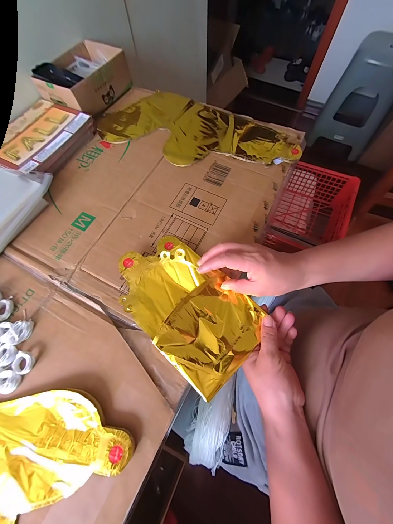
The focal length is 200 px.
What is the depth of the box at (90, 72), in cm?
49.1
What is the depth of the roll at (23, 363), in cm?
28.2
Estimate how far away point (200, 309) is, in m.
0.291
